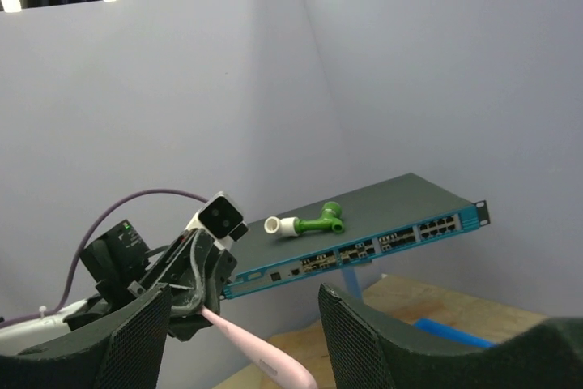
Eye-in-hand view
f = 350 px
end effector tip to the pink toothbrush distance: 46 millimeters
